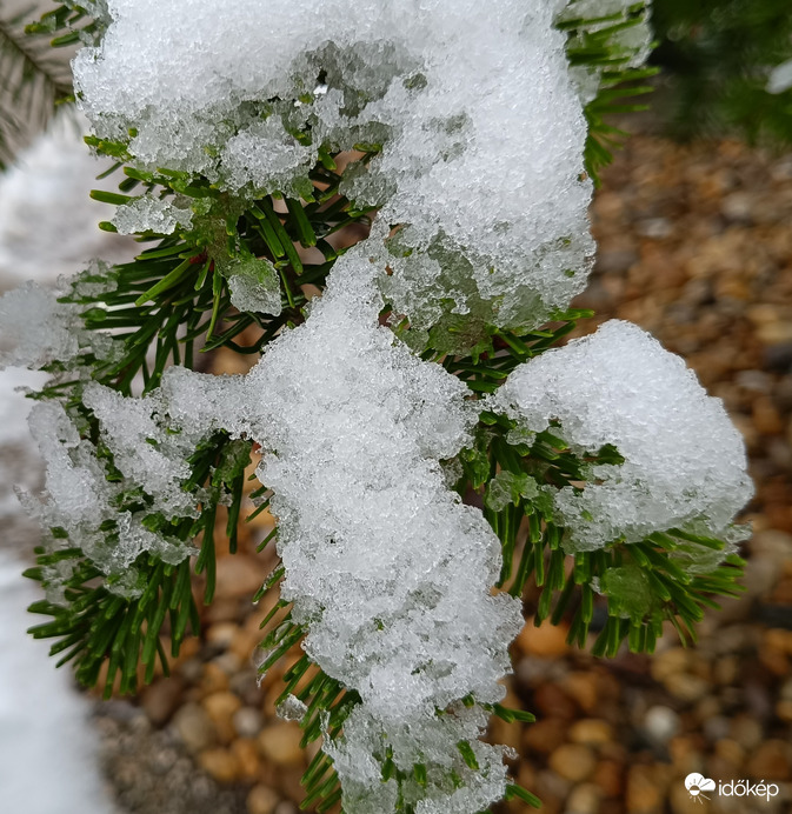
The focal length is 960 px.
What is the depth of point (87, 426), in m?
0.192
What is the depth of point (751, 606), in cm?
30.3
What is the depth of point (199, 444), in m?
0.187
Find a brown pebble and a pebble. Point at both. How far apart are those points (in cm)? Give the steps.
Brown pebble: at (194, 727), depth: about 33.1 cm
Pebble: at (223, 713), depth: about 33.3 cm
Offset across the image: about 1.0 cm
Depth offset = 33.3 - 33.1 = 0.2 cm
Total distance = sqrt(offset across the image^2 + depth offset^2) = sqrt(1.0^2 + 0.2^2) = 1.0 cm
